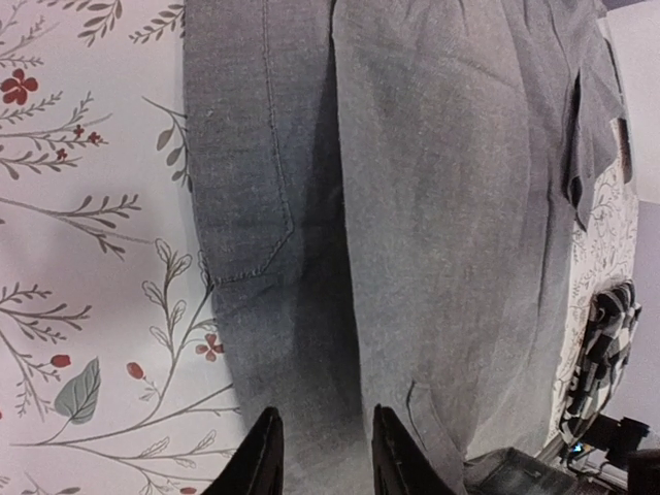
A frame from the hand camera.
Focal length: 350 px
the point at column 524, row 272 observed depth: 24.5 cm
further back: the point at column 529, row 104 or the point at column 121, row 465: The point at column 529, row 104
lens-to-point at column 114, row 422 distance: 11.4 cm
the point at column 168, row 376 camera depth: 12.5 cm
